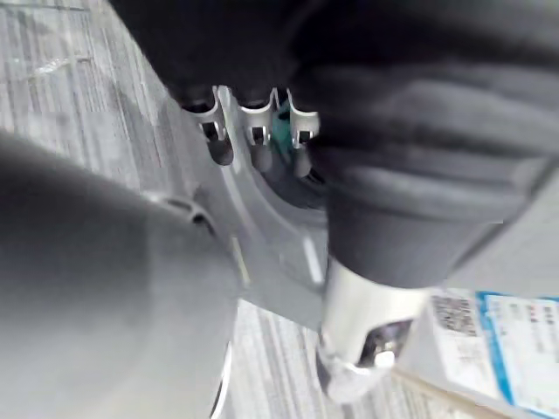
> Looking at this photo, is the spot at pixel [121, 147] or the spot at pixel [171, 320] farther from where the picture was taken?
spot at pixel [121, 147]
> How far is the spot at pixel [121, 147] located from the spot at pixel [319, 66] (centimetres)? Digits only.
62.9
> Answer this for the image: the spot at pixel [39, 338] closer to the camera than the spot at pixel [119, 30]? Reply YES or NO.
YES.
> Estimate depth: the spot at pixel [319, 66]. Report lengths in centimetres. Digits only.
5.5
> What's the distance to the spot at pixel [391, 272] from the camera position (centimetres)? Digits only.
7.8
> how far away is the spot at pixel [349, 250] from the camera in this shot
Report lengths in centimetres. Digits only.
8.4
